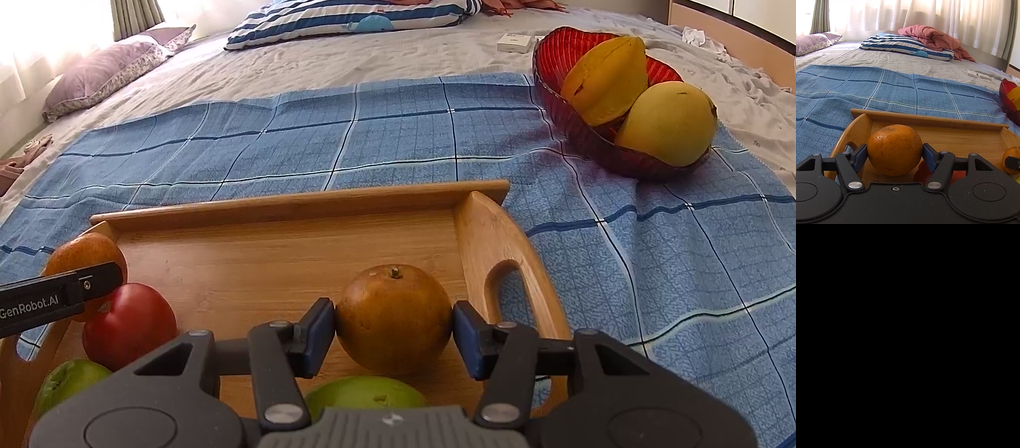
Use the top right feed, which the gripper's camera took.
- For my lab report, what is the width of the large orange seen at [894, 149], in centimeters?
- 5.6 cm
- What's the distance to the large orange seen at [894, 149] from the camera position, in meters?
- 0.125 m
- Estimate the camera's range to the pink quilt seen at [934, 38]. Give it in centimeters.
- 85.5 cm
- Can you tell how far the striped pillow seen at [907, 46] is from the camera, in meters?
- 0.880 m
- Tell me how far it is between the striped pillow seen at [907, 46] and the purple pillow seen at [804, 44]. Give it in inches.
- 33.0 in
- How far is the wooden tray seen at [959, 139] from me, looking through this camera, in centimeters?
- 23.8 cm
